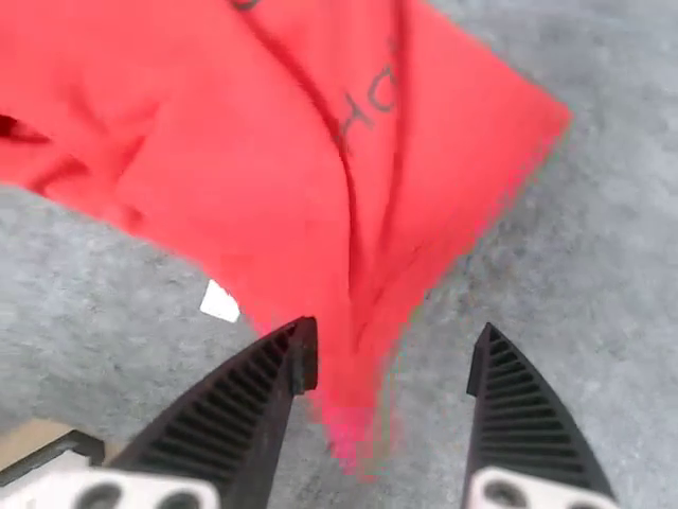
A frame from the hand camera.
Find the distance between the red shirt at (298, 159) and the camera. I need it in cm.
The depth is 18.9 centimetres.
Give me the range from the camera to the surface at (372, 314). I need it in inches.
Looks like 8.2 inches.
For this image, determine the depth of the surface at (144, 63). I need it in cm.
Roughly 17.4 centimetres.
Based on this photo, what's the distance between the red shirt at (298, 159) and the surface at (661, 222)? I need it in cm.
Around 16.9 centimetres.
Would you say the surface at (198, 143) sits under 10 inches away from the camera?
yes
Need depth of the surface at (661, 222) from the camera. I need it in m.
I'd estimate 0.221 metres.
